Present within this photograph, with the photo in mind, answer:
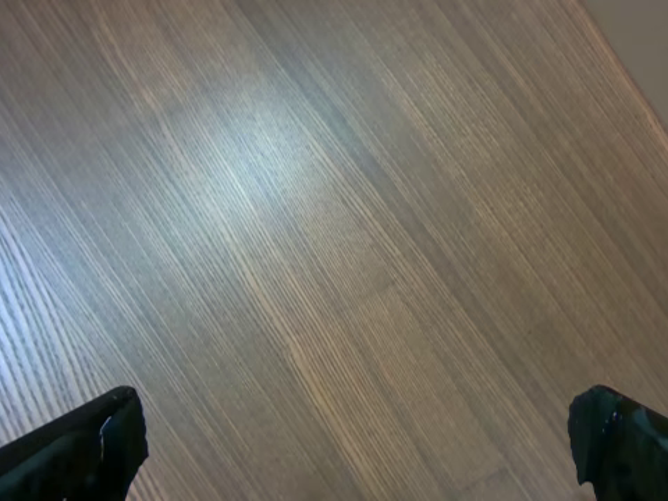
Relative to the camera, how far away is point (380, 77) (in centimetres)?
37.8

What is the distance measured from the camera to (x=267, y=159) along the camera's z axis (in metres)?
0.362

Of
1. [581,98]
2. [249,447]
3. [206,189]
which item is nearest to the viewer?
[249,447]

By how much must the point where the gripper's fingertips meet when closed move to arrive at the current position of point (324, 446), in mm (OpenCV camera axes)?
(-12, 110, 237)

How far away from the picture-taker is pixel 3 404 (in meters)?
0.328

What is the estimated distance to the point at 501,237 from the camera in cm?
36.3

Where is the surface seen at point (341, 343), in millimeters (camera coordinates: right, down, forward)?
(6, 70, 344)

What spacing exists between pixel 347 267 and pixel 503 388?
0.508 ft

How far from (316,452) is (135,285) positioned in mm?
181

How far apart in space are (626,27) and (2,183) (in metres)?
0.537

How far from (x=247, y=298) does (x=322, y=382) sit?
0.084 m

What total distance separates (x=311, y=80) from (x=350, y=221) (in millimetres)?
123

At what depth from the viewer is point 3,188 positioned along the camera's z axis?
1.144 ft

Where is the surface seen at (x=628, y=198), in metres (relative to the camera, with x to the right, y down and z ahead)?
(0.256, -0.045, 0.374)

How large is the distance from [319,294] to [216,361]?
0.294 feet

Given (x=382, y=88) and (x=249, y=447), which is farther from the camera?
(x=382, y=88)

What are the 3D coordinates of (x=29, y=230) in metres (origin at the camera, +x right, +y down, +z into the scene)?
(-0.223, -0.015, 0.345)

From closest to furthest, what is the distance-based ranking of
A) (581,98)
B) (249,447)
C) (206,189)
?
(249,447) < (206,189) < (581,98)

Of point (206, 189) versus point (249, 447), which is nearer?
point (249, 447)

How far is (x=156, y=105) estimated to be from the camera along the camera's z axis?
36.4cm

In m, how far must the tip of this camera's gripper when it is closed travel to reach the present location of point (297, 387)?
0.254

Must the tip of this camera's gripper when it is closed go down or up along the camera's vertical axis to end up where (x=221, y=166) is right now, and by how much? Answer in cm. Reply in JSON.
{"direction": "up", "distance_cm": 10.0}

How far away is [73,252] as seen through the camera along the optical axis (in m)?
0.344

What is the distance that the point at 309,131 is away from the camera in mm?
367

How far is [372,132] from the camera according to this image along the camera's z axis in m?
0.370

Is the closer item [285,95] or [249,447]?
[249,447]

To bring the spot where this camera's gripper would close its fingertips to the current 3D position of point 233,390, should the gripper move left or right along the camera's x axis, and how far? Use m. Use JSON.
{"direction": "left", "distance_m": 0.079}
